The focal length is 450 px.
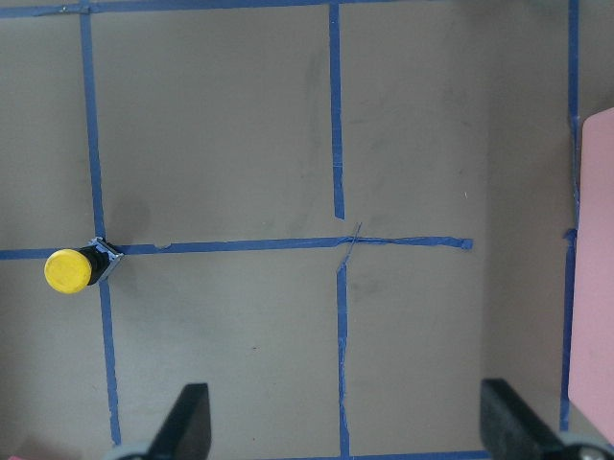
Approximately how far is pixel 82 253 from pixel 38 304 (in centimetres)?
11.7

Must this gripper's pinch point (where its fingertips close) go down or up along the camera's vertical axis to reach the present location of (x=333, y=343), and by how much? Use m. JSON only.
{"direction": "down", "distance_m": 0.063}

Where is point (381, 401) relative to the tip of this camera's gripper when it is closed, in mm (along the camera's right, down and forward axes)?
(66, 126, 318)

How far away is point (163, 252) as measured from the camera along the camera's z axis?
462 millimetres

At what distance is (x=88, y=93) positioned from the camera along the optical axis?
44.5 centimetres

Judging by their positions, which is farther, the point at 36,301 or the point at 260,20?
the point at 36,301

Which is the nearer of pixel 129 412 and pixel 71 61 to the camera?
pixel 71 61

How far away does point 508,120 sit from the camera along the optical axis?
1.476 feet

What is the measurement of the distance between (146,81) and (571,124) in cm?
43.0

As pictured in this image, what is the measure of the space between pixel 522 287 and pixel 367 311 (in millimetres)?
163

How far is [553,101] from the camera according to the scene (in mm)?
448

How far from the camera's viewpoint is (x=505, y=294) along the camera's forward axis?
0.467 metres

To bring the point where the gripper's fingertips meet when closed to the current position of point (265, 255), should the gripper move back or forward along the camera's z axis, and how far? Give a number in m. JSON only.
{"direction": "forward", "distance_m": 0.303}

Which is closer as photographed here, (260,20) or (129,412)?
(260,20)

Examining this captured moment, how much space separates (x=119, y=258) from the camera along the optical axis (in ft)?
1.503

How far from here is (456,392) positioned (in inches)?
18.80

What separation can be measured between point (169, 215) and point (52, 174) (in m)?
0.125

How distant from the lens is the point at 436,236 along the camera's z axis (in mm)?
461

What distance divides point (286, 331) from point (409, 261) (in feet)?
0.486

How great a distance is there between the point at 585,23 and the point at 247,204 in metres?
0.384

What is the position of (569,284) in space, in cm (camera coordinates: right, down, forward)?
(27.3, 5.7, 46.6)

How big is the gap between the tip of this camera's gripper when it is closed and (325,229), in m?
0.306

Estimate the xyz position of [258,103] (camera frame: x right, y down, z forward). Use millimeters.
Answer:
(-51, -127, 447)

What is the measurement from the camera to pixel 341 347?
1.550 ft

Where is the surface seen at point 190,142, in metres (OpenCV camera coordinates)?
(-0.120, -0.089, 0.451)
